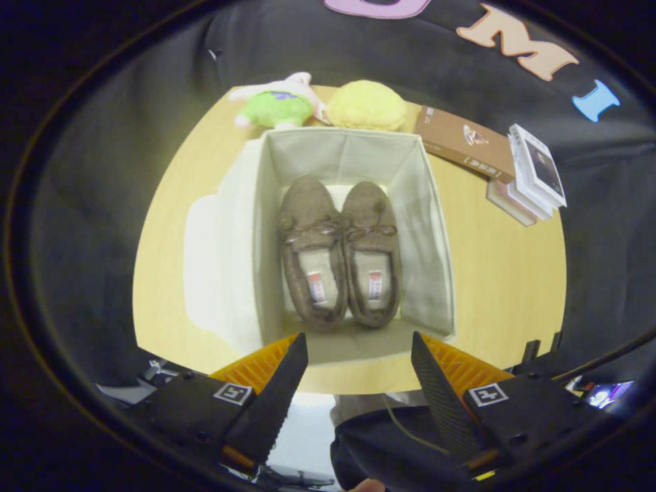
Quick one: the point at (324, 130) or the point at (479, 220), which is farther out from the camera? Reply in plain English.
The point at (479, 220) sits farther back.
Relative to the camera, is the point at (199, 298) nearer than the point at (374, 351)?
No.
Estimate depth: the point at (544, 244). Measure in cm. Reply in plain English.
Looks like 40.9 centimeters.
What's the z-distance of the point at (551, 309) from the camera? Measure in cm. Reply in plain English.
Roughly 36.6 centimeters from the viewpoint.
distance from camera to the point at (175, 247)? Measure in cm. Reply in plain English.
About 36.5 centimeters.
